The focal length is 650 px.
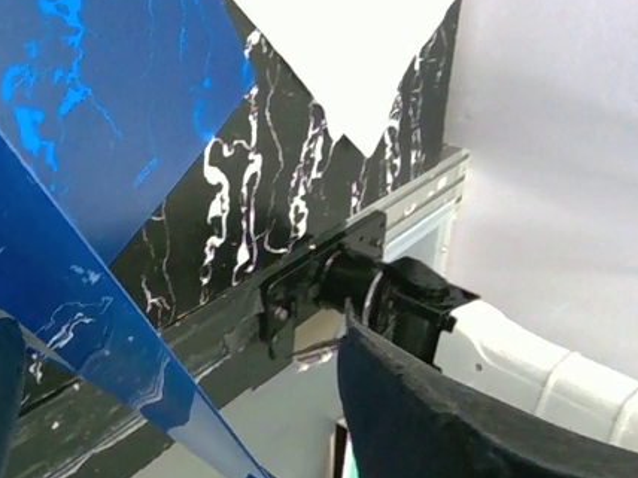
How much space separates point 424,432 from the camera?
9.7cm

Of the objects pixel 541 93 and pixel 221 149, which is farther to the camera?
pixel 541 93

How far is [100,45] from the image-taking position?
35.8 cm

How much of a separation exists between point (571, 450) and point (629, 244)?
2.495ft

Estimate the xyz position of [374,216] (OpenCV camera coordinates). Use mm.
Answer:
(55, -23, 706)

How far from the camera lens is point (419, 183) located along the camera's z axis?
0.778 meters

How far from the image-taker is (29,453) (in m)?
0.409

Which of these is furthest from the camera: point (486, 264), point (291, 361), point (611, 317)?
point (486, 264)

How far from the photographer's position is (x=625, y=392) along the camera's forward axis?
1.604 feet

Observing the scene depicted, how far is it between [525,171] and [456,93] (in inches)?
4.82

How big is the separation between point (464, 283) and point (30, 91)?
0.703 meters

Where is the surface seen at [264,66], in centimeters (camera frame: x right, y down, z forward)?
(-4.2, -12.9, 48.6)

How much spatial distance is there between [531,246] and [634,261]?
10.9cm

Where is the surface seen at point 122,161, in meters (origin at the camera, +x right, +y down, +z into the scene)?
(-0.125, -0.050, 0.398)

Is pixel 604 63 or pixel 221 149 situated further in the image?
pixel 604 63

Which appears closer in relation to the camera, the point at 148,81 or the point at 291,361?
the point at 148,81

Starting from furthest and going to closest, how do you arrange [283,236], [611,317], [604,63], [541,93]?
[611,317]
[541,93]
[604,63]
[283,236]

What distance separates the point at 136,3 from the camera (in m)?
0.370

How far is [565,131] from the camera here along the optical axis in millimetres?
770

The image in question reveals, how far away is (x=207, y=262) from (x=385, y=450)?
0.401 meters

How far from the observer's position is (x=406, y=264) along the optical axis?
1.996 ft

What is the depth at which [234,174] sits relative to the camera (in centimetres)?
49.6

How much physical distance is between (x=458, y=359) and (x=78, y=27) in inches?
15.20
